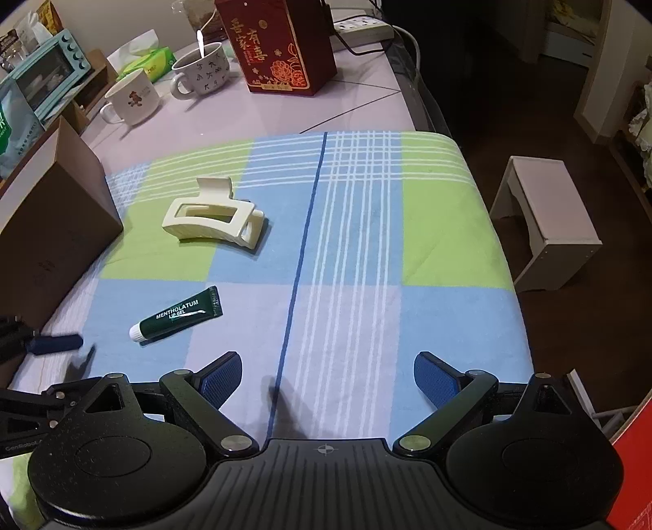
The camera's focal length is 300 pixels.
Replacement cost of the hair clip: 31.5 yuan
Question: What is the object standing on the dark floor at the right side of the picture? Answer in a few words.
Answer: A small pale stool

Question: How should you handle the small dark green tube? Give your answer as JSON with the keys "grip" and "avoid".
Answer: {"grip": "close gently around the middle of the tube", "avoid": "squeezing hard enough to push out the contents"}

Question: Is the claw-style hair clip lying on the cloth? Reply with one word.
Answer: Yes

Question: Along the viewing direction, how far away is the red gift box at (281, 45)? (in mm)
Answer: 262 millimeters

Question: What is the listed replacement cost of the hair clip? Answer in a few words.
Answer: 31.5 yuan

